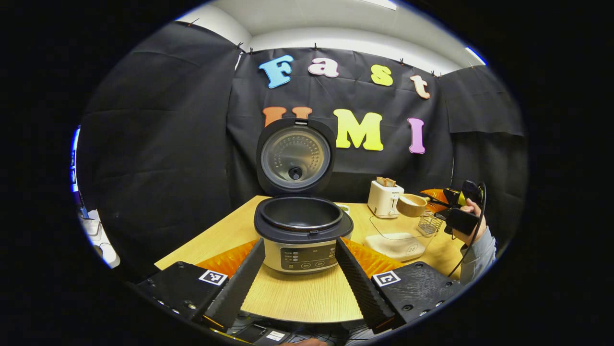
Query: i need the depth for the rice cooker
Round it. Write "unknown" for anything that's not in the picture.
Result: 25 cm
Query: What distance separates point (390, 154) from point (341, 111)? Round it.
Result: 47 cm
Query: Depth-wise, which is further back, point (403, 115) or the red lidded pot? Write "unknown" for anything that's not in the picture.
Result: unknown
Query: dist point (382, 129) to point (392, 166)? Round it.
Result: 29 cm
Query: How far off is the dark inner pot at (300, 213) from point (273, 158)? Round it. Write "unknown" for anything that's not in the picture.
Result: 19 cm
